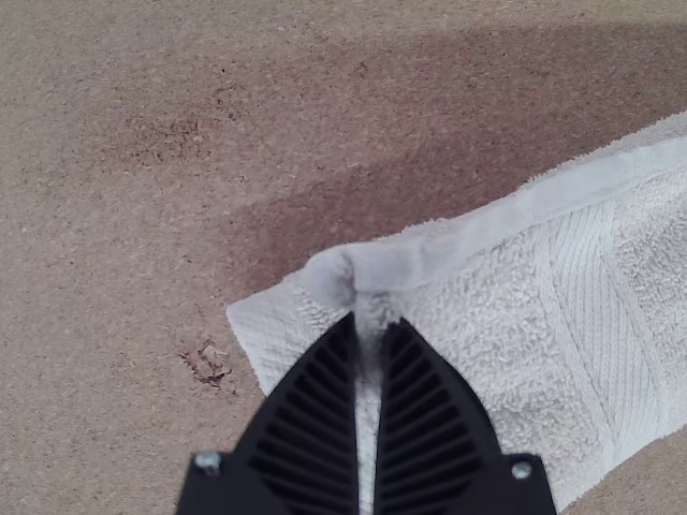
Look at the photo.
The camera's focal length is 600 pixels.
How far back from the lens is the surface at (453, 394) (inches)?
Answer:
3.9 in
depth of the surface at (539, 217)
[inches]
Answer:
5.8 in
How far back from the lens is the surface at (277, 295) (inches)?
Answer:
6.3 in
